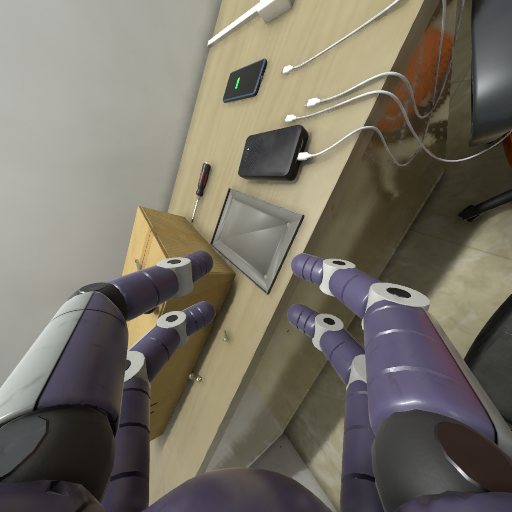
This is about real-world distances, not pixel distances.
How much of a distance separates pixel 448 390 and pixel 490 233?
0.999 metres

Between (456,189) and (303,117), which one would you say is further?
(456,189)

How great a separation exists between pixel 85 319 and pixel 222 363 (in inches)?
16.75

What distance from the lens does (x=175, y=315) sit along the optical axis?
0.177 m

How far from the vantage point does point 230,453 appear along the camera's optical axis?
0.629m

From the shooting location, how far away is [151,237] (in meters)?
0.430

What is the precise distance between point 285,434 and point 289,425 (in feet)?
0.244

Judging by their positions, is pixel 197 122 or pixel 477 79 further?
pixel 197 122

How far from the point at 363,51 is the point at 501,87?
19.1 cm

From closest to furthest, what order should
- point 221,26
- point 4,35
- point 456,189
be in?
point 4,35 → point 221,26 → point 456,189

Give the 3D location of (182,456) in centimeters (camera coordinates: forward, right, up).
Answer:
(52.3, -21.0, -57.2)

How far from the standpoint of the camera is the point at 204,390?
476 millimetres

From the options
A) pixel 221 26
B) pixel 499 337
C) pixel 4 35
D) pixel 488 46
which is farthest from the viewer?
pixel 221 26

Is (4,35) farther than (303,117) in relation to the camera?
Yes

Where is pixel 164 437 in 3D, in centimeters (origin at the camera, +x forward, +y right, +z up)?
(61.4, -30.7, -60.8)

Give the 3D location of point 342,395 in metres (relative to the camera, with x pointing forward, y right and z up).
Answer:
(0.945, 0.446, -0.719)

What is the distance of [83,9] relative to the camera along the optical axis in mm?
452

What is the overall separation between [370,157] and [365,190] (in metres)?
0.067

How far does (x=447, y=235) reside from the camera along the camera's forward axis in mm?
730

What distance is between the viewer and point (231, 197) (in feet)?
1.520

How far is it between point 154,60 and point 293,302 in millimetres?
822

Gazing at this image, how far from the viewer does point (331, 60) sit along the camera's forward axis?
0.994 feet

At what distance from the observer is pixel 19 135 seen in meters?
0.474
